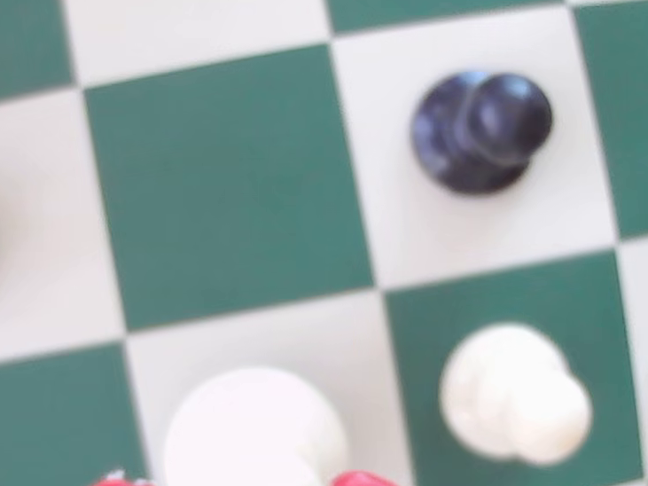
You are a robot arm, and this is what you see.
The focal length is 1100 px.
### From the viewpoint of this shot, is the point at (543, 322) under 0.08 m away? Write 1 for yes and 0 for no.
0

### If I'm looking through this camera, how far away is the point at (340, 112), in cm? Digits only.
15.8

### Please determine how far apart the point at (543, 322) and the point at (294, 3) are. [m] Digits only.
0.060

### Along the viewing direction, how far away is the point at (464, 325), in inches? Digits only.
6.3

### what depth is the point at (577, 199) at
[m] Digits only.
0.160

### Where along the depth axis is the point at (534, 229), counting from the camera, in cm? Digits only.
16.0

